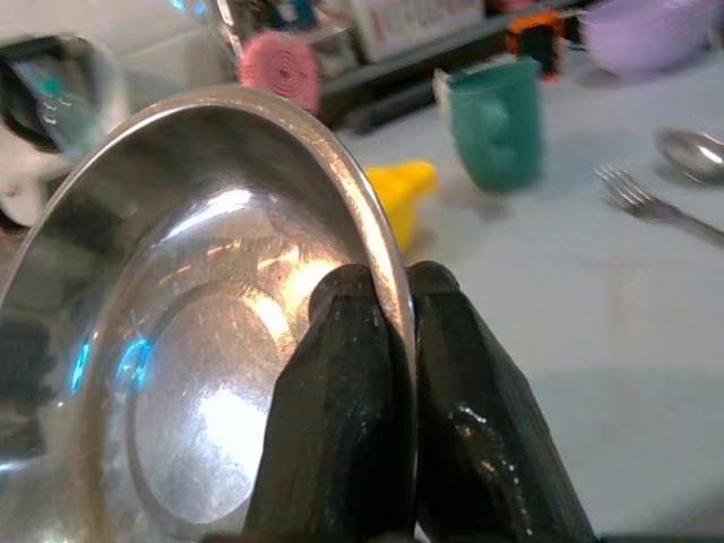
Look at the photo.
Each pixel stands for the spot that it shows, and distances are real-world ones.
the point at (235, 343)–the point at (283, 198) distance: 1.8 in
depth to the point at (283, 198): 5.3 in
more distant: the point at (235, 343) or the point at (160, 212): The point at (160, 212)
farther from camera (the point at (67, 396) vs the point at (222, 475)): The point at (67, 396)
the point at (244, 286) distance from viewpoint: 5.5 in
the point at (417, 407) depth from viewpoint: 2.6 in
